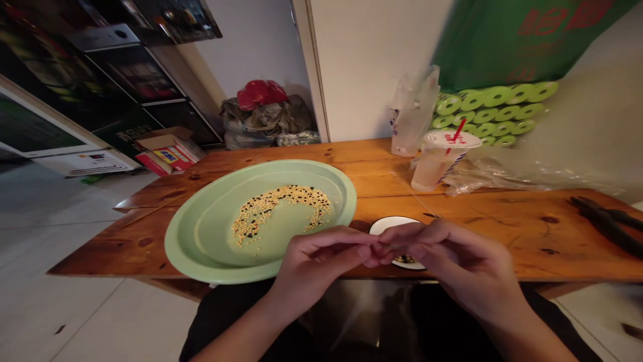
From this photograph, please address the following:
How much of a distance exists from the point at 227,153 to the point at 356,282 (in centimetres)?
92.2

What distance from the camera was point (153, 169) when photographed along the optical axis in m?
1.50

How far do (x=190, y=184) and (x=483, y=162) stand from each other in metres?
0.94

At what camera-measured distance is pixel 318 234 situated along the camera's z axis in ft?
0.50

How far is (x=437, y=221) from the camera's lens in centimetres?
13.7

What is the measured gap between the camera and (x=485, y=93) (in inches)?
15.56

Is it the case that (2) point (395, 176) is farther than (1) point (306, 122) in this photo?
No

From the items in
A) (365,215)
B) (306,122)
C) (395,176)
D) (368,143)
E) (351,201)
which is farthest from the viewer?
(306,122)

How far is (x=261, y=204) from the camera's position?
433mm

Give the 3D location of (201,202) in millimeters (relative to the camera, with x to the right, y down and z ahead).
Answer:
(-269, 55, 343)

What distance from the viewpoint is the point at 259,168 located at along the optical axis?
41.7 cm

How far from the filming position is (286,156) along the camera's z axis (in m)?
0.66

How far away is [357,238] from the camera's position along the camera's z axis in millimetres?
142

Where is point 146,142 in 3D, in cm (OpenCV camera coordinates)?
(-146.5, -44.0, 128.6)

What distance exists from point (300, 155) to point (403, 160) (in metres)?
0.39

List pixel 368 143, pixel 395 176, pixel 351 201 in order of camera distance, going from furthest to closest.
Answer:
pixel 368 143 → pixel 395 176 → pixel 351 201

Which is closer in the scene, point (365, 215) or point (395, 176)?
point (365, 215)

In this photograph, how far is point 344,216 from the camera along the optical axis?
0.26 metres

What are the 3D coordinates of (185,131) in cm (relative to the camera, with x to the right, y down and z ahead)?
(-133.2, -64.3, 150.0)

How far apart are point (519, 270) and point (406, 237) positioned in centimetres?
27.6

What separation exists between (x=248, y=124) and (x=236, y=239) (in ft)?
4.03

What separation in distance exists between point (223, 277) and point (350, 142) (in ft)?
2.23

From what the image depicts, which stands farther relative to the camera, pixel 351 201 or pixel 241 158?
pixel 241 158
